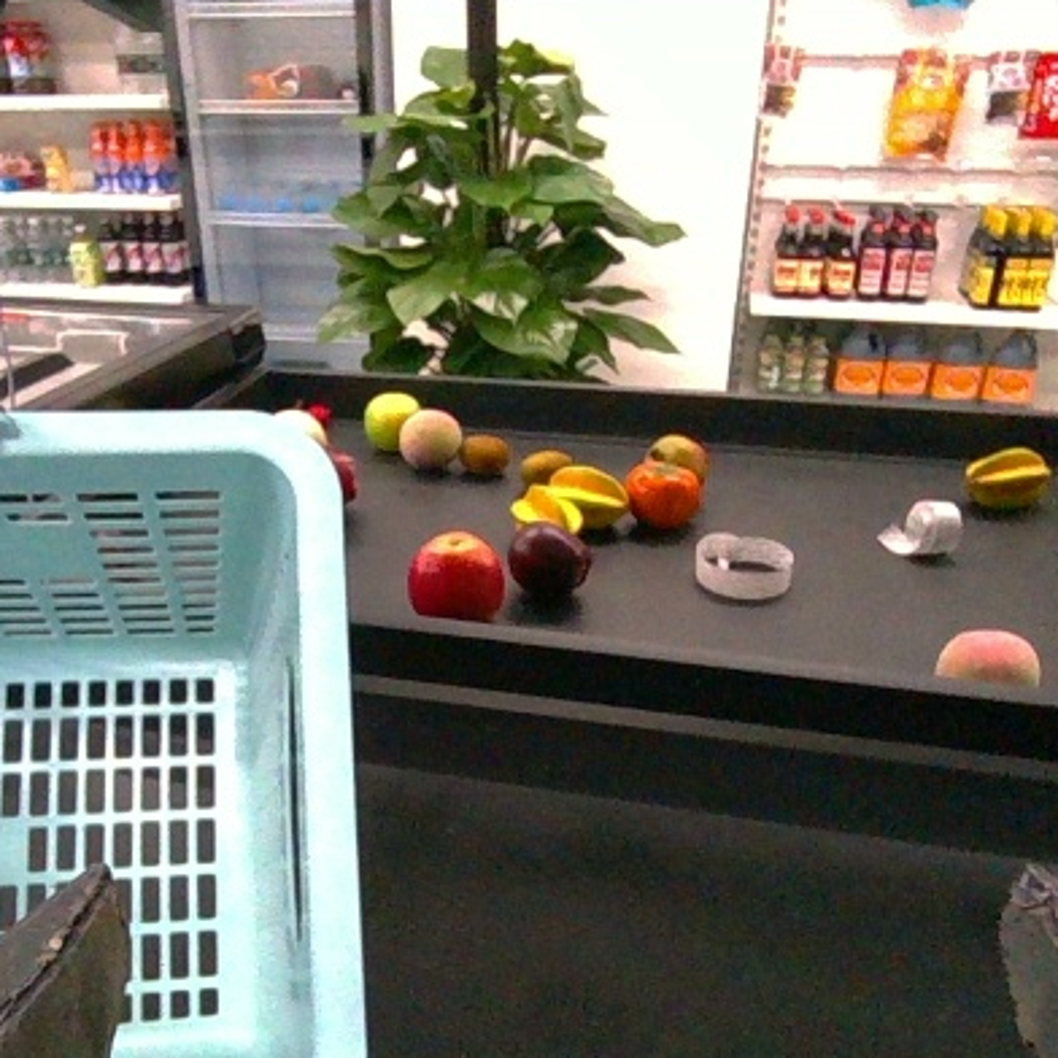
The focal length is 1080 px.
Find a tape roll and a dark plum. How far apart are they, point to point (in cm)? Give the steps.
Tape roll: at (746, 562), depth: about 114.3 cm
Dark plum: at (551, 557), depth: about 109.2 cm
Difference in the image plane: about 21.1 cm
Depth difference = 114.3 - 109.2 = 5.1 cm
Total distance = sqrt(difference in the image plane^2 + depth difference^2) = sqrt(21.1^2 + 5.1^2) = 21.7 cm
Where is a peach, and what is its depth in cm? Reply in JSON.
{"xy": [989, 657], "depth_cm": 91.1}
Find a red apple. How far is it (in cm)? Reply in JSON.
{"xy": [457, 573], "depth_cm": 103.6}
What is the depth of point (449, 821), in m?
0.795
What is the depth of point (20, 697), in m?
0.527
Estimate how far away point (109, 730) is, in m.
0.530
